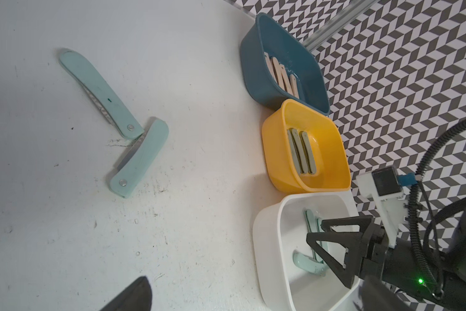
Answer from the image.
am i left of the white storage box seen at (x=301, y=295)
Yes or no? Yes.
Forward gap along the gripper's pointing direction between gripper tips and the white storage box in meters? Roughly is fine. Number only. 0.17
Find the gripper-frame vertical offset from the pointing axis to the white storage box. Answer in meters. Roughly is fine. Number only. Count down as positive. 0.27
